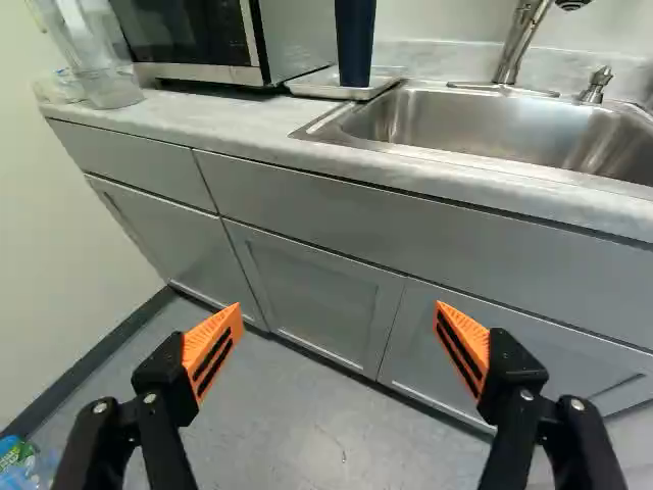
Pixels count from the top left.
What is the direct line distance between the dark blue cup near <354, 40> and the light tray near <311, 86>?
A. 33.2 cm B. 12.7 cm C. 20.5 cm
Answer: B.
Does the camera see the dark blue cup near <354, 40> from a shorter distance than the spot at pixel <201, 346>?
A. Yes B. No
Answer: B.
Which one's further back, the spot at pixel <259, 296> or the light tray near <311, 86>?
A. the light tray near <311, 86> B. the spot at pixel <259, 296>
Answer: B.
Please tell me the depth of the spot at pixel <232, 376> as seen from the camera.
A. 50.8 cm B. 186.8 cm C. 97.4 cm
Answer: C.
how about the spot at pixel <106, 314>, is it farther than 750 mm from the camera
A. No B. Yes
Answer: B.
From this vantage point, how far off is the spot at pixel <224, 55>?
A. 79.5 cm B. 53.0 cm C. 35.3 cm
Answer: B.
